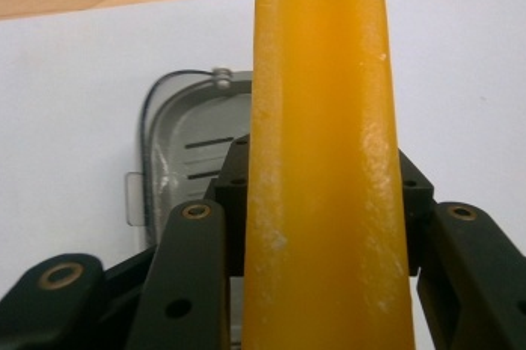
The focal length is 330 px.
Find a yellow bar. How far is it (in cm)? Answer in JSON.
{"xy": [327, 300], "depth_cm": 6.7}
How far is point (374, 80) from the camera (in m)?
0.079
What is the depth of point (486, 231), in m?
0.070
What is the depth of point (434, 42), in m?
0.265
